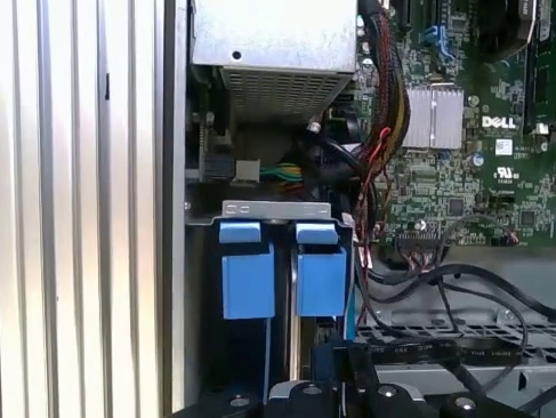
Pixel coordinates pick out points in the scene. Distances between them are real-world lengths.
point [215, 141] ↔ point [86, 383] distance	227 millimetres
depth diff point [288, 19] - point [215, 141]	-37 millimetres
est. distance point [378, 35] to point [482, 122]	125 millimetres
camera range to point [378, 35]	250 millimetres
